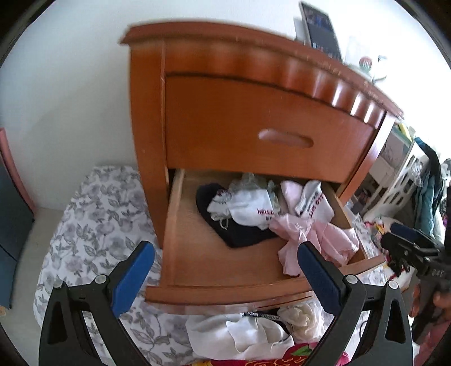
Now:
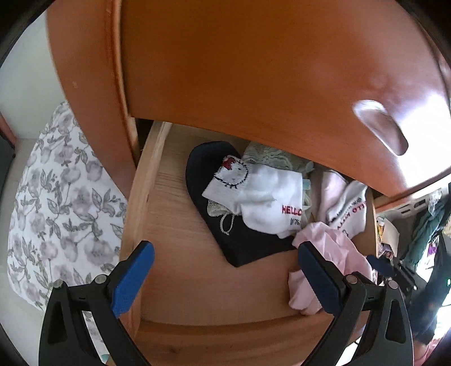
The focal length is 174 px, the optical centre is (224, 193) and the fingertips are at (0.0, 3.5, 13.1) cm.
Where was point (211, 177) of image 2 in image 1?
[210, 201]
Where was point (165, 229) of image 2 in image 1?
[186, 233]
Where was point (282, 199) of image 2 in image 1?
[256, 206]
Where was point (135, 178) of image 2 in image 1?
[169, 206]
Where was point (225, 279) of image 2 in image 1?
[229, 259]
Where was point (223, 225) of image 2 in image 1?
[222, 223]
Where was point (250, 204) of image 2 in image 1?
[234, 208]
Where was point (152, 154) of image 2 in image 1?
[177, 190]
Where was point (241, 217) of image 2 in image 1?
[232, 218]
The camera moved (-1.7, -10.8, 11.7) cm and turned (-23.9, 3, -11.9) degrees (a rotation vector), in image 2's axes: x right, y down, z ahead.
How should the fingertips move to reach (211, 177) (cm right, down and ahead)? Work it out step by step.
Match in image 1: (210, 201)
Lens distortion: small
Corrected for the turn = (210, 201) rotated by (23.9, -3, 11.9) degrees = (206, 121)
Parallax in y = 121 - 177 = -56 px
Pixels from centre = 121 - 193 = -72 px
Depth = (focal length · move down - pixels from centre · move ahead) / parallax = (174 · (-10.8) - (-72) · 11.7) / (-56) = (-1879.2 - (-842.4)) / (-56) = -1036.8 / (-56) = 18.5 cm
Right of the camera = (x - centre x) · depth / focal length = (211 - 224) · 18.5 / 174 = -1.4 cm
Down from the camera = (y - centre y) · depth / focal length = (177 - 193) · 18.5 / 174 = -1.7 cm
Offset = (right, down, depth) - fingertips = (-1.4, -1.7, 18.5) - (0.0, 3.5, 13.1) = (-1.4, -5.2, 5.4) cm
Between the fingers? no
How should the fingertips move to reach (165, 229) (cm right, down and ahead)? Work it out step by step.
Match in image 1: (186, 233)
Lens distortion: small
Corrected for the turn = (186, 233) rotated by (23.9, -3, 11.9) degrees = (176, 150)
Parallax in y = 150 - 229 = -79 px
Pixels from centre = 150 - 193 = -43 px
Depth = (focal length · move down - pixels from centre · move ahead) / parallax = (174 · (-10.8) - (-43) · 11.7) / (-79) = (-1879.2 - (-503.1)) / (-79) = -1376.1 / (-79) = 17.4 cm
Right of the camera ≈ -6.4 cm
Down from the camera ≈ 3.9 cm
Offset = (right, down, depth) - fingertips = (-6.4, 3.9, 17.4) - (0.0, 3.5, 13.1) = (-6.4, 0.4, 4.3) cm
Between the fingers? no
